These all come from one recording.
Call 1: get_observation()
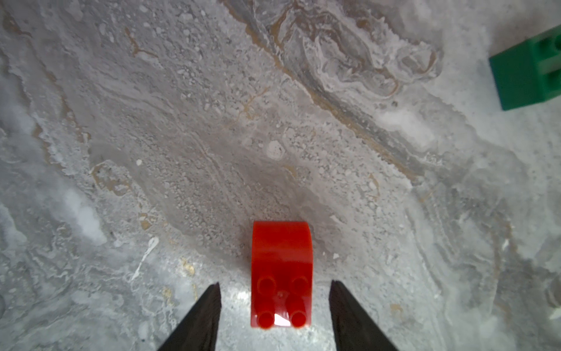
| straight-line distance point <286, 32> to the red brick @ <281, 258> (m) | 0.11 |
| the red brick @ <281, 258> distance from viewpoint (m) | 0.09 |
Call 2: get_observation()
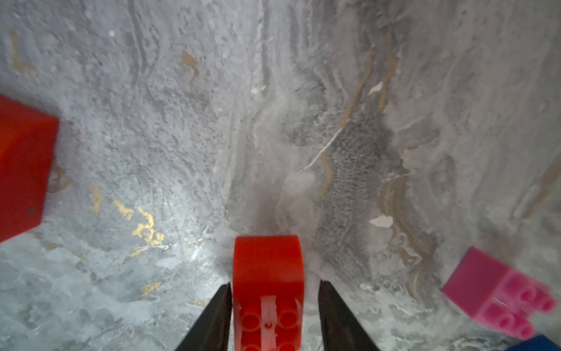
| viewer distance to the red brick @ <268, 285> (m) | 0.08 |
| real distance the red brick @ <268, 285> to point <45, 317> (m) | 0.12 |
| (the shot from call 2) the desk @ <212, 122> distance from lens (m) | 0.08 |
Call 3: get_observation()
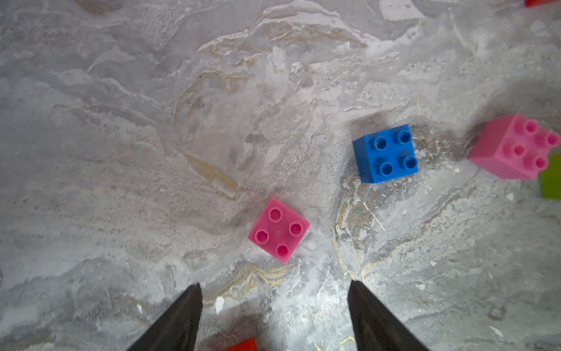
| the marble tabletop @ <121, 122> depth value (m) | 0.15 |
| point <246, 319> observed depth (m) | 0.15 |
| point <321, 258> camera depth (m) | 0.15 |
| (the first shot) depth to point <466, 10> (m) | 0.11 |
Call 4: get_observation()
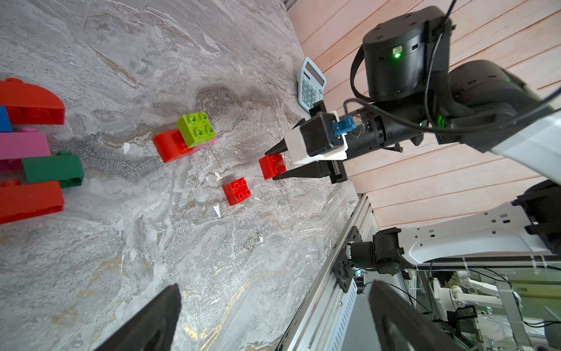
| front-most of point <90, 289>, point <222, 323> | point <90, 289> |
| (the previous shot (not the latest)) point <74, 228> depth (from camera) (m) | 0.15 |
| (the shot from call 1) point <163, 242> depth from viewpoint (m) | 0.11 |
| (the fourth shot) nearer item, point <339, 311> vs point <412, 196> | point <339, 311> |
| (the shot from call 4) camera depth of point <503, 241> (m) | 0.33 |
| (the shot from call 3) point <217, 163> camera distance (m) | 0.15 |
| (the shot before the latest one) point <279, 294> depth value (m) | 0.15 |
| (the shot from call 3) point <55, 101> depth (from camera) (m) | 0.15 |
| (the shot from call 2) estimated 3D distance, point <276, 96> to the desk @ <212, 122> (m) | 0.03 |
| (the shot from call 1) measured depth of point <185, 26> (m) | 0.10 |
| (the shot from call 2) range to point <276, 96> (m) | 0.08 |
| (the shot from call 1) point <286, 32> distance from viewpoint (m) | 0.11 |
